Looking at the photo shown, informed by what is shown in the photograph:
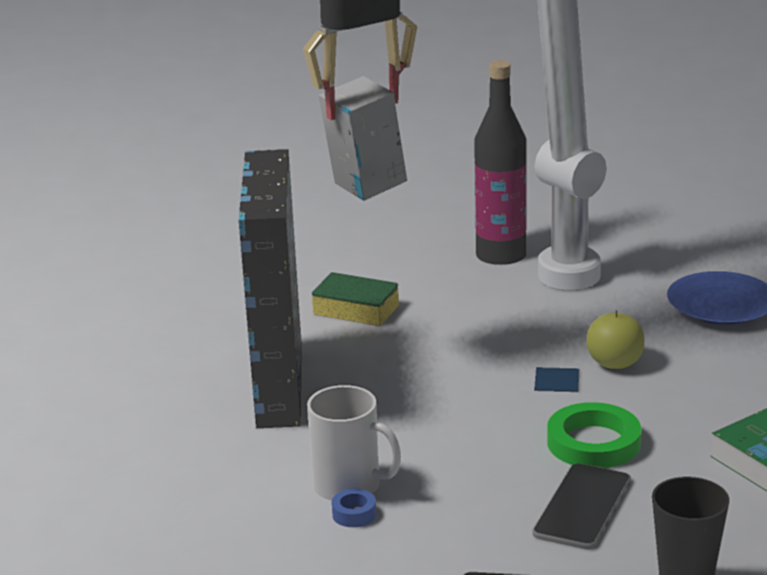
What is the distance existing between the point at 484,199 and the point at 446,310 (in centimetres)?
18.9

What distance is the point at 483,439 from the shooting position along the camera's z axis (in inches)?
85.95

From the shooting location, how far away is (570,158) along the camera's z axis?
2.439 metres

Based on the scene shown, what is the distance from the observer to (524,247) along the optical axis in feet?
8.577

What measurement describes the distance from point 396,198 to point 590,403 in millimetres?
726

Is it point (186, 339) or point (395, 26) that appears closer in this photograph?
point (395, 26)

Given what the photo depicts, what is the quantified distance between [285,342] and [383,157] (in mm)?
261

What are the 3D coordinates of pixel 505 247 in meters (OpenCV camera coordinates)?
(0.180, -0.059, 2.590)

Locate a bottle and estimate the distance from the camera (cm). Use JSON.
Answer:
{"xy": [500, 176], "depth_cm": 253.7}

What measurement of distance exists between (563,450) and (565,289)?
44.2 cm

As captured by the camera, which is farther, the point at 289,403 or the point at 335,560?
the point at 289,403

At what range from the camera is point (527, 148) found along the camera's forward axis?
9.801ft

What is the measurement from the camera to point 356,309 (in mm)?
2451

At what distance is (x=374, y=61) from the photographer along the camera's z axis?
3387 millimetres

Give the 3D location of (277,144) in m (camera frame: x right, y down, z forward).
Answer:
(-0.183, -0.248, 3.043)

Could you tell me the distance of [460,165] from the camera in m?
2.934

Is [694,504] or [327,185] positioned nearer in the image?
[694,504]

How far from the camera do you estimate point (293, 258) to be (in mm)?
2267
